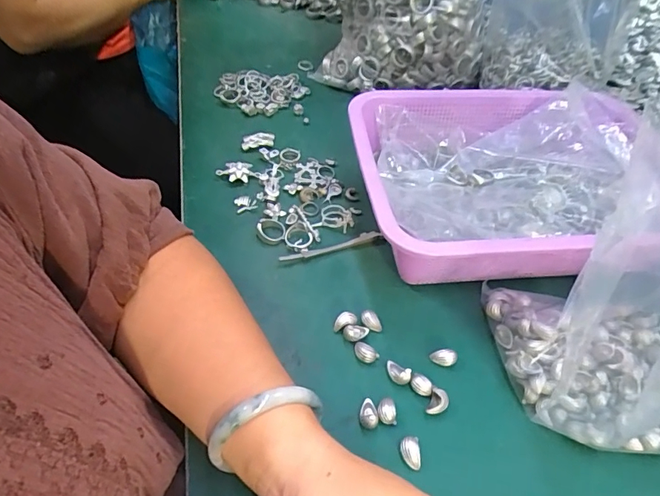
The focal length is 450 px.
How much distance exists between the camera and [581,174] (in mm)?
415

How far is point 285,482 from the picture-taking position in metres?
0.215

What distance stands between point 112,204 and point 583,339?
0.332 meters

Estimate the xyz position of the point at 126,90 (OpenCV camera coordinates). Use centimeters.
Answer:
(-38.0, -29.3, 83.3)

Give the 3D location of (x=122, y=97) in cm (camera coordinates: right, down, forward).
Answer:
(-38.3, -27.8, 82.6)

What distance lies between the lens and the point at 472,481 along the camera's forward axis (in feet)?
0.954

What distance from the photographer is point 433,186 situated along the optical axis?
423 mm

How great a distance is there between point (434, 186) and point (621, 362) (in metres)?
0.207

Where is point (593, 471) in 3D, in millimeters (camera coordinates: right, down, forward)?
(177, 150, 300)

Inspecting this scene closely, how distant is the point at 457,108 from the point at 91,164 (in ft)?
1.157

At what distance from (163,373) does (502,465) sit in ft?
0.751

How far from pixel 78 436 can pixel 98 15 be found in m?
0.783

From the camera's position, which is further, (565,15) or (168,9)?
(168,9)

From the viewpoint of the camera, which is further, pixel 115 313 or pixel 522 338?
pixel 522 338

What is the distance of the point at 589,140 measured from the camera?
41.2cm

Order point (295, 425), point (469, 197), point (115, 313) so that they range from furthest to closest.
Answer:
point (469, 197), point (115, 313), point (295, 425)

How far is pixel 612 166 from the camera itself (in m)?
0.394

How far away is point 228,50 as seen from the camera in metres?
0.630

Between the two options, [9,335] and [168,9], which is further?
[168,9]

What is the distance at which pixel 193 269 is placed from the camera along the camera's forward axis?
0.304 meters

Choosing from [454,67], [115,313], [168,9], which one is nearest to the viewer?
[115,313]

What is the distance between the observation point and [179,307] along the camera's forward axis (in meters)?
0.282

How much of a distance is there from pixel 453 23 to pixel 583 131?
20.0 centimetres
